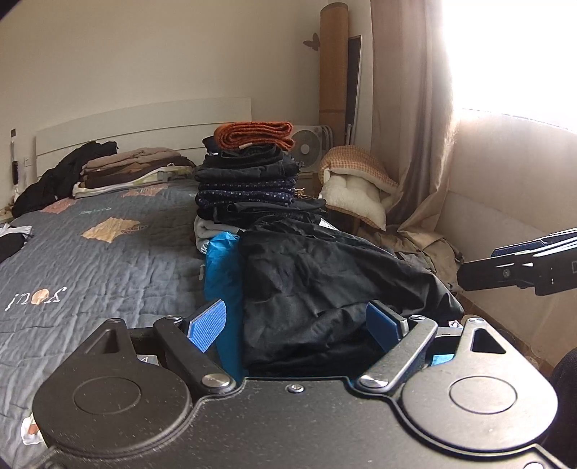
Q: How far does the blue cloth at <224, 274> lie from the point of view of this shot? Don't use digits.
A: Four hundred sixty-two millimetres
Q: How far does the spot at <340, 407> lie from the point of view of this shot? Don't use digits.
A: Fifty-one millimetres
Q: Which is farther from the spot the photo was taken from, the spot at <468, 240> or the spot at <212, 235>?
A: The spot at <468, 240>
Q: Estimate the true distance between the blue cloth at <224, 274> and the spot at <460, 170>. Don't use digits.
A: Nine hundred ninety-seven millimetres
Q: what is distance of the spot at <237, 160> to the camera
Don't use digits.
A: Six hundred five millimetres
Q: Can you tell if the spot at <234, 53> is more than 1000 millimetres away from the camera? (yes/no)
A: Yes
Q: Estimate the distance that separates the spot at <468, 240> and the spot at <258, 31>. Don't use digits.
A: One thousand nine hundred forty millimetres
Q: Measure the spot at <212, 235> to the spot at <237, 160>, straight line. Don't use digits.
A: One hundred eighty-three millimetres
